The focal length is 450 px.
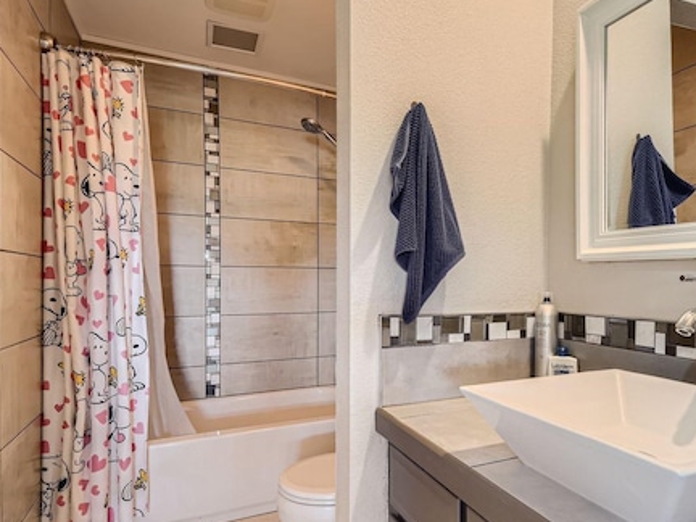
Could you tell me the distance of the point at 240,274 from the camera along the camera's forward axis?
2.86 m

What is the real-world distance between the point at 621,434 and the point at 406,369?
20.0 inches

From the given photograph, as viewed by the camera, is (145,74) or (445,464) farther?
(145,74)

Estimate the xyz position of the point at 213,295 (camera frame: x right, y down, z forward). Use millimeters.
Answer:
(-774, 214, 2798)

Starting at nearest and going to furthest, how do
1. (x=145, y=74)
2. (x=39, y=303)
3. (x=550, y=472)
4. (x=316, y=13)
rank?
(x=550, y=472) → (x=39, y=303) → (x=316, y=13) → (x=145, y=74)

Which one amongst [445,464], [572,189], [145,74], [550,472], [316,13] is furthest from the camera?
[145,74]

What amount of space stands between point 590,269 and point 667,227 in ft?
0.78

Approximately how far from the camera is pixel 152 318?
221 cm

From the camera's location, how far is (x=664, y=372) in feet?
3.05

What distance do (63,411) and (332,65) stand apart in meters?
2.21

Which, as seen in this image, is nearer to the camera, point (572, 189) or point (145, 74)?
point (572, 189)

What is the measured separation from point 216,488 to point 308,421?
50 centimetres

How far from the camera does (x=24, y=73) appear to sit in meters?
1.78

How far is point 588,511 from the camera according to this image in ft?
1.86

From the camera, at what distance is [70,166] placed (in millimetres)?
1933

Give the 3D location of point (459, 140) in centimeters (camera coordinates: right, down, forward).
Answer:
(31, -33, 122)

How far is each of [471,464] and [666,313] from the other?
0.60 m

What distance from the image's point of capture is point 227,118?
9.38 feet

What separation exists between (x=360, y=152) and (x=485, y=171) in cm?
37

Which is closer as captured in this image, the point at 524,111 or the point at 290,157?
the point at 524,111

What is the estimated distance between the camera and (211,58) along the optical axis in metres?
2.75

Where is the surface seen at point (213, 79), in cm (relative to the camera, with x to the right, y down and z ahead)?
(-77, -106, 285)

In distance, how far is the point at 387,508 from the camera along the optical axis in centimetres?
111
